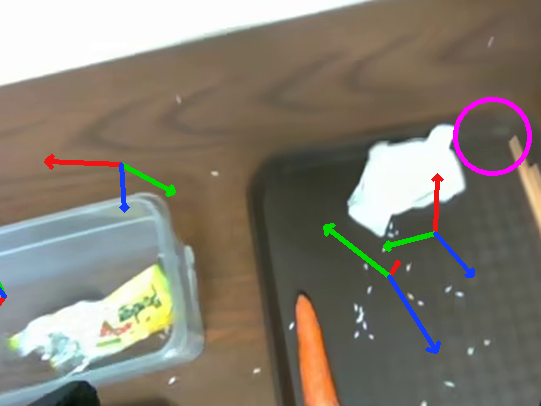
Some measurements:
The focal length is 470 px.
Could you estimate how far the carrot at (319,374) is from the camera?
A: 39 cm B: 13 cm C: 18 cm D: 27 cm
A: 39 cm
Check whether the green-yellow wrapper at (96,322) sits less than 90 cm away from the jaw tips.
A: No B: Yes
B: Yes
